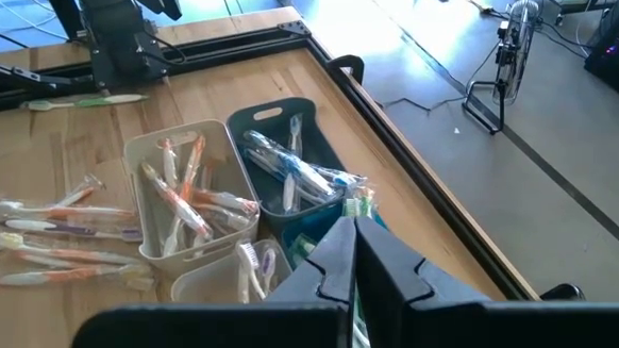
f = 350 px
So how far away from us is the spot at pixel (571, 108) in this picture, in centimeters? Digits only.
201.1
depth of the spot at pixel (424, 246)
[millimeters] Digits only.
489
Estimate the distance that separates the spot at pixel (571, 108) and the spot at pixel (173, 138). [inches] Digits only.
93.6
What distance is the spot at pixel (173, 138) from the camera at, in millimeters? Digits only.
503
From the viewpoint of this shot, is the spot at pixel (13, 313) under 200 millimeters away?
No
